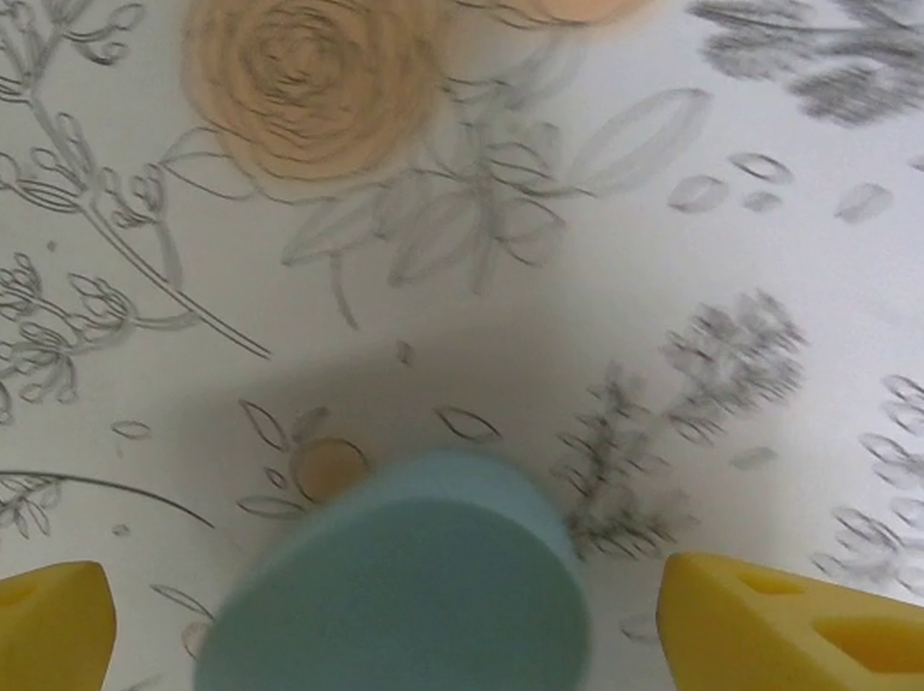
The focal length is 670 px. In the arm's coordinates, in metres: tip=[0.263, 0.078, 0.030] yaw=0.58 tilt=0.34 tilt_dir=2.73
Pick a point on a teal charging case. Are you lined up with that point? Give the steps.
Teal charging case: pixel (400, 629)
Going straight down, the gripper lands at: (386, 592)
Gap right in the image ~ 0.003 m
Gap up in the image ~ -0.001 m
Image right, in the arm's axes = (cos(yaw), sin(yaw)) = (cos(0.58), sin(0.58)) = (0.836, 0.548)
Image up, in the arm's axes = (-sin(yaw), cos(yaw)) = (-0.548, 0.836)
Move = gap right * image right + gap up * image up = 0.003 * (0.836, 0.548) + (-0.001) * (-0.548, 0.836) = (0.003, 0.001) m
New position = tip + move = (0.263, 0.078) + (0.003, 0.001) = (0.266, 0.079) m
Distance to move = sqrt(0.003**2 + 0.001**2) = 0.003 m
Lined up (within 0.02 m)? 0.003 < 0.02, so yes
